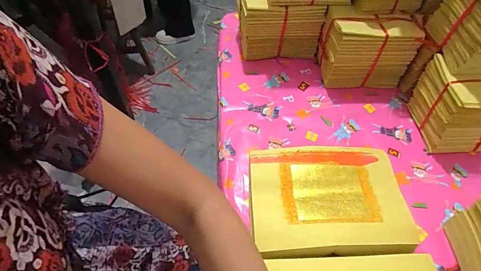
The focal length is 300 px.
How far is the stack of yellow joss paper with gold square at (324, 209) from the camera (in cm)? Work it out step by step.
Endpoints: (250, 220), (411, 213)
Physical span ≈ 24.6 cm
Span in pixels = sqrt((411 - 250)^2 + (220 - 213)^2) = 161 px
Distance from the camera = focal length * physical span / span in pixels = 300 * 24.6 / 161 = 45.8 cm
